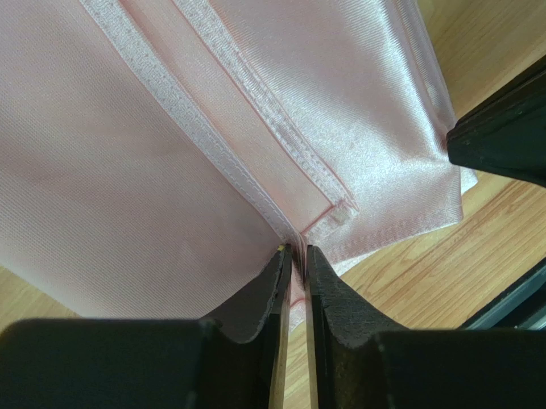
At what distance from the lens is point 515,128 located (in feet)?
0.33

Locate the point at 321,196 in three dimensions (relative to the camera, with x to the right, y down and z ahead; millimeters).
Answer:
(19, -3, 144)

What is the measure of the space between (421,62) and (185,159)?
9.0 centimetres

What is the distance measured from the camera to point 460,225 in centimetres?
17.5

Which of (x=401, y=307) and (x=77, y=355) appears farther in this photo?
(x=401, y=307)

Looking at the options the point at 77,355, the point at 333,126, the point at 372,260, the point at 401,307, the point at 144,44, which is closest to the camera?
the point at 77,355

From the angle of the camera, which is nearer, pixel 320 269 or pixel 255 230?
pixel 320 269

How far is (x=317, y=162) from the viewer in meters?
0.14

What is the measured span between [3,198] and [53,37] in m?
0.05

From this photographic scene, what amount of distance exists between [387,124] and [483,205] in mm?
78

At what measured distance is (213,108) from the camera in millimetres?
124

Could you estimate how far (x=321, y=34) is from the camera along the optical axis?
119mm

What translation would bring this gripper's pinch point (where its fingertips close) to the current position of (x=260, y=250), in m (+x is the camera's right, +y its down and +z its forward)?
(-0.015, -0.002, 0.001)

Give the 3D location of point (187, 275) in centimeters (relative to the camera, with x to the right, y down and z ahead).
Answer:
(-3.3, 2.8, 14.6)

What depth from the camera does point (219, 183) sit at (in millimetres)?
135

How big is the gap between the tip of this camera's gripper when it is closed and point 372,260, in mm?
43

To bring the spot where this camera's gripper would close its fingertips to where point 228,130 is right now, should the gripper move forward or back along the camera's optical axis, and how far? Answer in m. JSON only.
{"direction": "back", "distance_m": 0.021}

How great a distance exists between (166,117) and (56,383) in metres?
0.10

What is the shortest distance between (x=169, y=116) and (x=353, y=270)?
10.5 centimetres

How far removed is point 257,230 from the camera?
0.480 feet

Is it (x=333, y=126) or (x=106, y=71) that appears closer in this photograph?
(x=106, y=71)

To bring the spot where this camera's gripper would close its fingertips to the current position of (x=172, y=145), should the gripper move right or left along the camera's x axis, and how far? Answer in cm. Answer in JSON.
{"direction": "left", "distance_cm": 4.4}

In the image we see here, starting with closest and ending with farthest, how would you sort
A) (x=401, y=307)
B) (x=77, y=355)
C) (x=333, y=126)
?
(x=77, y=355) → (x=333, y=126) → (x=401, y=307)

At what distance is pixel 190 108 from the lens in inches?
4.80

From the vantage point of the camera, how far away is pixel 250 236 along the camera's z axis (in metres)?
0.15

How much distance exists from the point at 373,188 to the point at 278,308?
0.07 metres

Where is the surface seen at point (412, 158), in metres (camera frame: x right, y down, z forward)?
(0.053, -0.017, 0.138)
